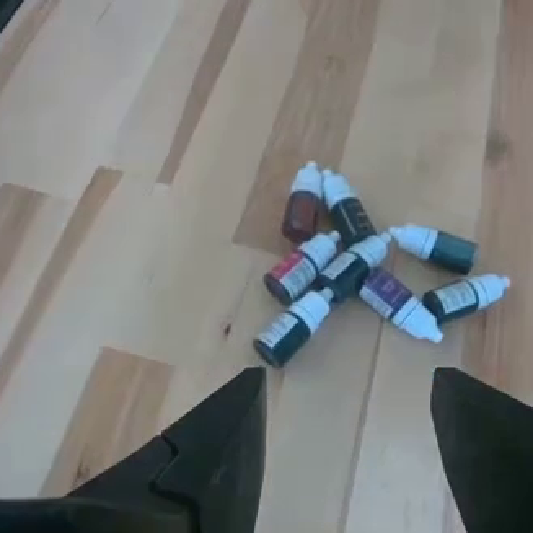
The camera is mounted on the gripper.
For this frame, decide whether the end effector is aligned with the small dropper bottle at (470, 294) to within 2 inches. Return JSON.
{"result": false}
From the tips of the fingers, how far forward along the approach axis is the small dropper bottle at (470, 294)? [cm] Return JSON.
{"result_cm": 16.0}
